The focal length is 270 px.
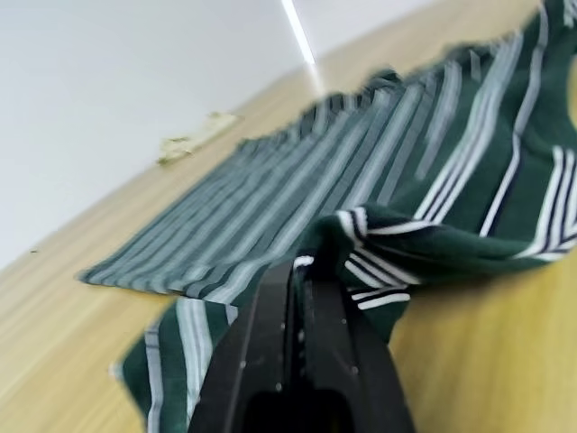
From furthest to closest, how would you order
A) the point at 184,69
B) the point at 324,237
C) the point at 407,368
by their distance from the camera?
1. the point at 184,69
2. the point at 407,368
3. the point at 324,237

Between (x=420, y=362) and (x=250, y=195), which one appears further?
(x=250, y=195)

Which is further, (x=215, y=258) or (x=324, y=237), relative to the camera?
(x=215, y=258)

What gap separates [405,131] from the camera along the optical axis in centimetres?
24.0

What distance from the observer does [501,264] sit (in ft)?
0.338

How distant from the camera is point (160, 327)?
0.441 ft

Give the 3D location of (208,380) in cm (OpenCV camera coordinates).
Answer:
(-1.7, 3.1, 5.7)

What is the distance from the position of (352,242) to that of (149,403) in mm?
111

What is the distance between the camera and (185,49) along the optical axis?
697mm

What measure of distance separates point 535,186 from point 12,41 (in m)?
0.784

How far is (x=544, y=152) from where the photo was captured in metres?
0.147

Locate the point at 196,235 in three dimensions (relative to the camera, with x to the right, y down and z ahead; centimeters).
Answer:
(-9.8, 0.2, 27.9)

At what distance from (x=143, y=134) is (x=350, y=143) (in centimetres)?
58.7

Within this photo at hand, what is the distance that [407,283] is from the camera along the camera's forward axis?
0.355ft

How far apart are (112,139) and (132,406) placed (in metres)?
0.651

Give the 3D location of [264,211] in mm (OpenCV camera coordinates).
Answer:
(-25, -21, 253)

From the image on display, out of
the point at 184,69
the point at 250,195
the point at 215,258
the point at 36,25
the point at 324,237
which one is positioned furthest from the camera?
the point at 184,69

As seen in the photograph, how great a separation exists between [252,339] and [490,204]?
0.126 meters

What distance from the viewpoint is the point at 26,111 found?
51.0 centimetres

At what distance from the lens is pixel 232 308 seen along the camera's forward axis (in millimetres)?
133

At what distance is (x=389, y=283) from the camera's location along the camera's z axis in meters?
0.106

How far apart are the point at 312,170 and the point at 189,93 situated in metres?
0.610
